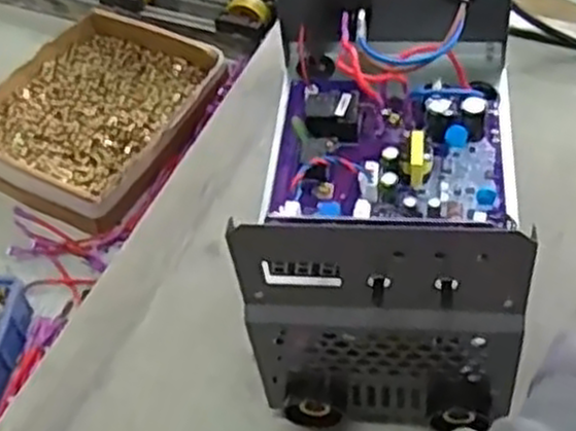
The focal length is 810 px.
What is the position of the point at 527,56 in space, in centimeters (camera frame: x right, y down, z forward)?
(21.2, -14.1, 69.5)

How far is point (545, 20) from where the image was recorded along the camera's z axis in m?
0.72

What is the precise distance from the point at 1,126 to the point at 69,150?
0.262 feet

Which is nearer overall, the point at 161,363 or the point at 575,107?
the point at 161,363

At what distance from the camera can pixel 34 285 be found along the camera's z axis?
0.71 metres

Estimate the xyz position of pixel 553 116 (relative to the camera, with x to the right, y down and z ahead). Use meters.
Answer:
(0.220, -0.082, 0.653)

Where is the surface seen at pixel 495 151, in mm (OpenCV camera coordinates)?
(123, -38, 470)

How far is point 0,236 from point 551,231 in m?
0.51

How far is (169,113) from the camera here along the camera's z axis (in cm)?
76.6

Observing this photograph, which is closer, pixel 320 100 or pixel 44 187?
pixel 320 100

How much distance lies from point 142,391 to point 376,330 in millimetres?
201

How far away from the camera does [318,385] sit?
0.50m

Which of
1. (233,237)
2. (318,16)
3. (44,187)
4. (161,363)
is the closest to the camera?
(233,237)

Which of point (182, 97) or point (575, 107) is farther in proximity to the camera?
point (182, 97)

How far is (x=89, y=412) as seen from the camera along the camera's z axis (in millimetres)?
558

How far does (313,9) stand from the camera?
0.51 metres

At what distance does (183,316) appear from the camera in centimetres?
59.0

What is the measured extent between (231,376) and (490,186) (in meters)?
0.22

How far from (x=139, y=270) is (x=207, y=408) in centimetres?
12.5

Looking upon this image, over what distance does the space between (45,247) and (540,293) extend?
0.43m

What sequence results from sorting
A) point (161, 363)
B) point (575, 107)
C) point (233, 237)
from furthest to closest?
point (575, 107)
point (161, 363)
point (233, 237)

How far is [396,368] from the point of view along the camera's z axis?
1.523 feet

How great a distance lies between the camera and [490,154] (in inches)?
18.46
